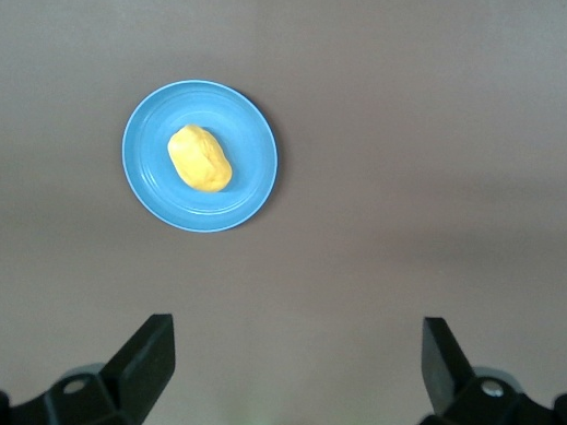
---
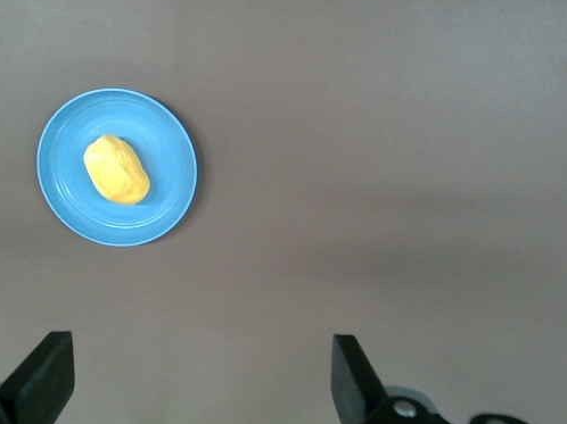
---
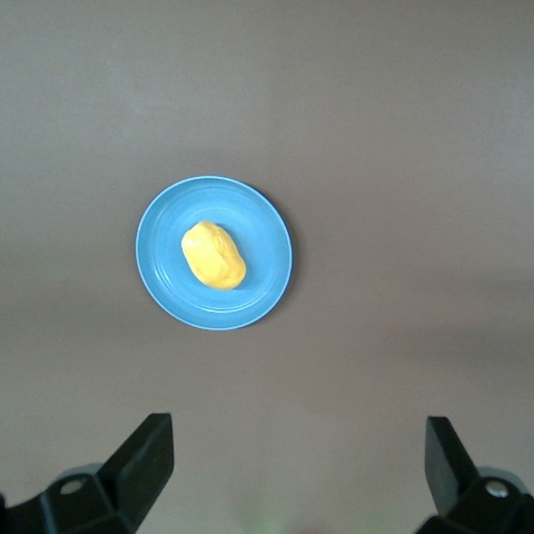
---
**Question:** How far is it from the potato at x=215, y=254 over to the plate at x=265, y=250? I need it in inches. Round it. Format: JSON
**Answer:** {"estimate_in": 3}

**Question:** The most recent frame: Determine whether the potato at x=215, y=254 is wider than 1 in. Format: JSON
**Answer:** {"estimate": true}

